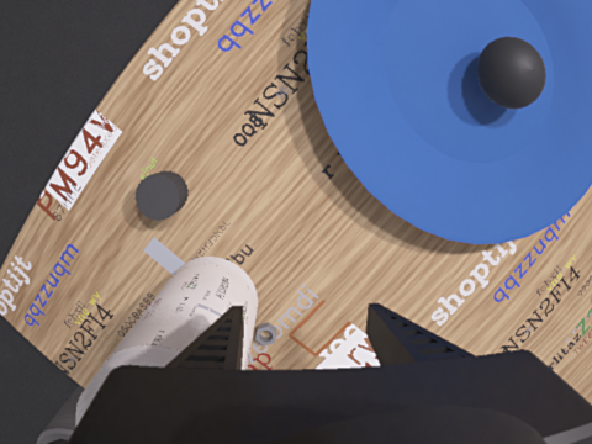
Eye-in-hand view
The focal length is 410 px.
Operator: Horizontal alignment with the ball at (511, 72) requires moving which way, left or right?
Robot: Easy: right.
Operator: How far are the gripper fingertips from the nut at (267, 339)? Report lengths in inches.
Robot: It measures 4.7 inches.
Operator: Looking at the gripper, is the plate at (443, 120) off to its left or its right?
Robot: right
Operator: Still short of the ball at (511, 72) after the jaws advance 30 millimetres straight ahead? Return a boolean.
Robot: True
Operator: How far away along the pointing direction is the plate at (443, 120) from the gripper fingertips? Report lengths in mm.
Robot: 94 millimetres.
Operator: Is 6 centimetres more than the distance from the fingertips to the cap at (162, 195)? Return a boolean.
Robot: False
